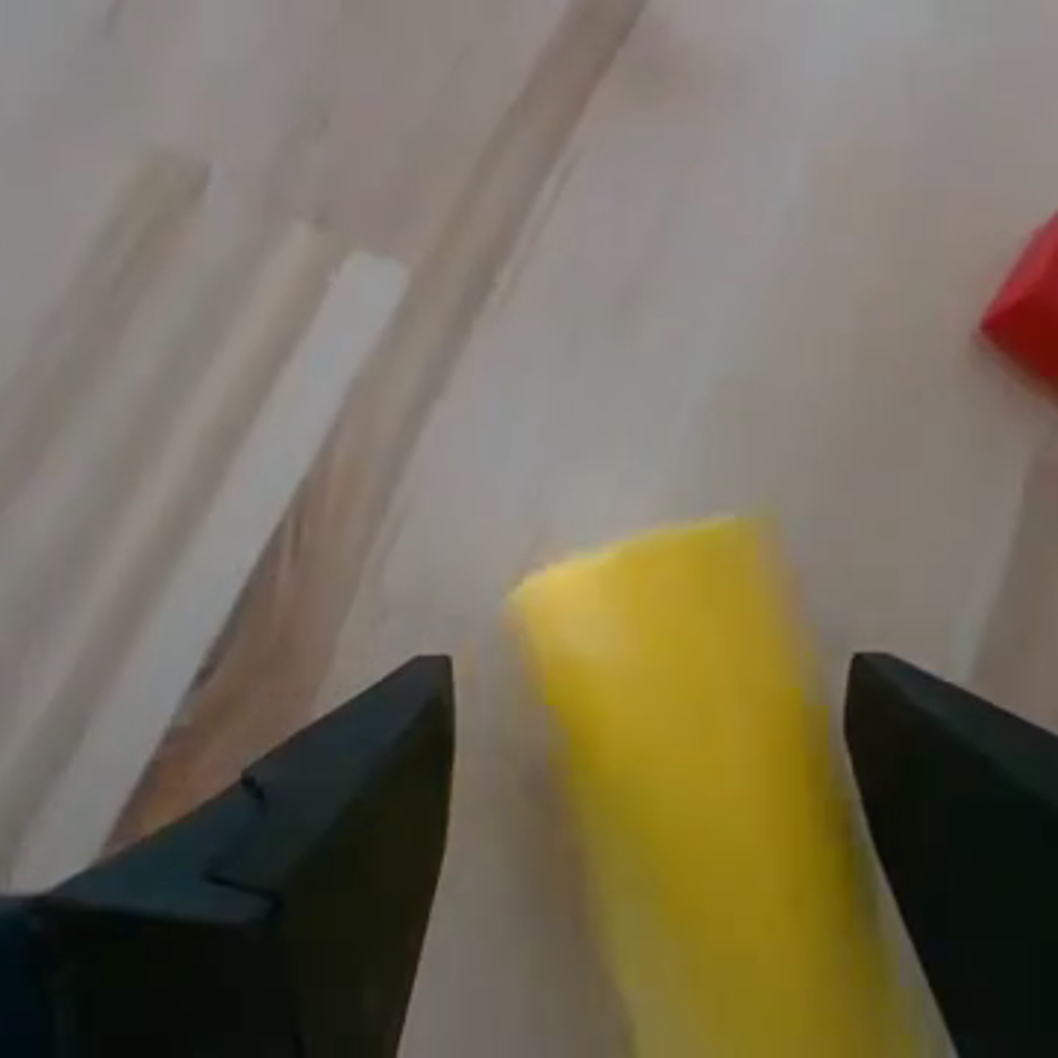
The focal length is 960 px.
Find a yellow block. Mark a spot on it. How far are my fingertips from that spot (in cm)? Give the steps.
Where the fingertips would meet: at (665, 704), depth: about 11.0 cm
Yellow block: at (736, 909), depth: about 10.1 cm
Ahead = object depth - fingertip depth = 10.1 - 11.0 = -0.9 cm
Right of the fingertips: about 0.7 cm
Down from the fingertips: about 2.0 cm
Distance = sqrt(ahead^2 + right^2 + down^2) = sqrt((-0.9)^2 + 0.7^2 + 2.0^2) = 2.3 cm
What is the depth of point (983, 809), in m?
0.078
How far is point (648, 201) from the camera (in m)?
0.140
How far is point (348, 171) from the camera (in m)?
0.132
